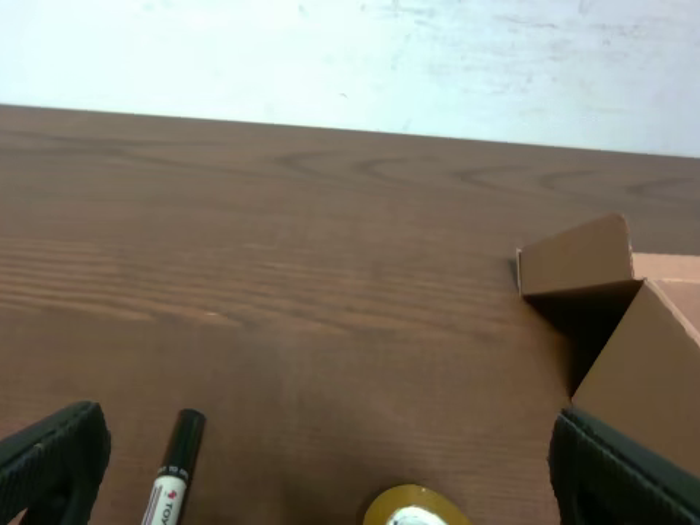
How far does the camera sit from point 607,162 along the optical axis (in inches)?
23.27

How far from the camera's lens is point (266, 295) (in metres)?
0.35

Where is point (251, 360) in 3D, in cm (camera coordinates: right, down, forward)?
(-6.3, 6.3, 30.0)

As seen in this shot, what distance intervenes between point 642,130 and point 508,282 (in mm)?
357

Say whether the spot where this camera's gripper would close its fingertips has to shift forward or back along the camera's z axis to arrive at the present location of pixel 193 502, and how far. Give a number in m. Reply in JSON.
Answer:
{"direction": "forward", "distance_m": 0.133}

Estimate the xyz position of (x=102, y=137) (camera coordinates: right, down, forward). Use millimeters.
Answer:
(-279, -140, 516)

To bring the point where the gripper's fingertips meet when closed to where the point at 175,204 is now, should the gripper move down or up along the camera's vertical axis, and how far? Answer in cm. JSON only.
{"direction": "up", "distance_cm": 8.7}

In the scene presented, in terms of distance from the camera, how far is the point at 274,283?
360 mm

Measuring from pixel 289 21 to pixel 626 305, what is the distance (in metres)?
0.42

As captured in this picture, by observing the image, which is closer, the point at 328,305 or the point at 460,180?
the point at 328,305

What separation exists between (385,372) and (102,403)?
17.0cm

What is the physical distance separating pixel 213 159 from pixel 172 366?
10.92 inches

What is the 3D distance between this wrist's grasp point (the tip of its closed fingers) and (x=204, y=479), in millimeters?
176

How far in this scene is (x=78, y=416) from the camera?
0.280 ft

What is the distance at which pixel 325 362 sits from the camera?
305 mm

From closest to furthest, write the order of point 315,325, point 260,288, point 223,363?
point 223,363, point 315,325, point 260,288

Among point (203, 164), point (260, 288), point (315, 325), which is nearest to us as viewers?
point (315, 325)

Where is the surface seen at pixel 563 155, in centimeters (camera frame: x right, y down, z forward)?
(26.1, -13.2, 59.4)

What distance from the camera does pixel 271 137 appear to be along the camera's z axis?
555 mm

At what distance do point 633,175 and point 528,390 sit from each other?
1.269 ft

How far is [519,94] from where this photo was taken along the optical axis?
0.56m

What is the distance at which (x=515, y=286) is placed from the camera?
1.272ft

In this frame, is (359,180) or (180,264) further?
(359,180)

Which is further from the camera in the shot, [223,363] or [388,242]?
[388,242]

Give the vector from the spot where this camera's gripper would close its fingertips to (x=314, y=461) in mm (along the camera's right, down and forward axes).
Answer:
(-13, 73, 157)

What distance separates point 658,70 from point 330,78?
37.3 centimetres

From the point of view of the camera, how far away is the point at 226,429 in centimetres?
26.0
